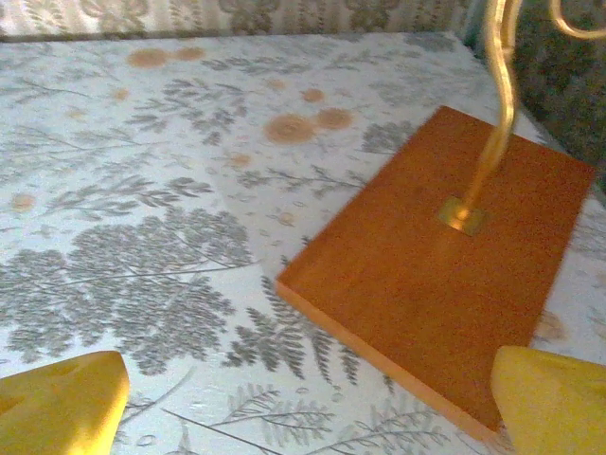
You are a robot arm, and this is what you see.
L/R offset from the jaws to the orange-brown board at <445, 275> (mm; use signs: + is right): 75
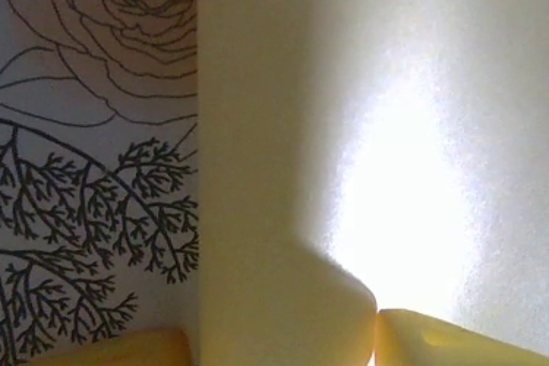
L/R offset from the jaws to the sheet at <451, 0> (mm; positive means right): 25
